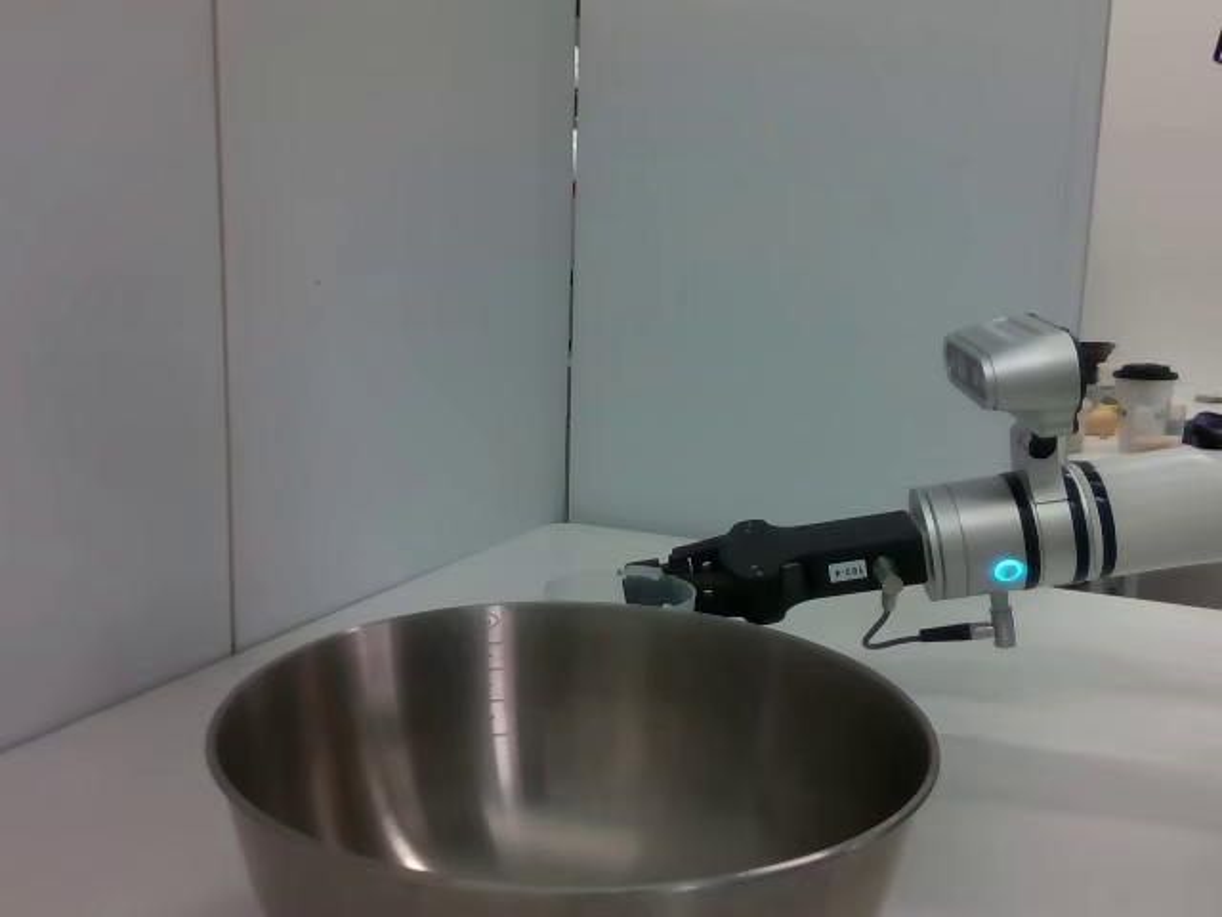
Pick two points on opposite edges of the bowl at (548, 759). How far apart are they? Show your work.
Actual size: about 21.1 cm
Edge pixels: (209, 759), (936, 759)
Size in pixels = 936 - 209 = 727 px
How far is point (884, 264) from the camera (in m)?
0.910
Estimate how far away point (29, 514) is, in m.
0.526
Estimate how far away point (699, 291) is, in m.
0.980
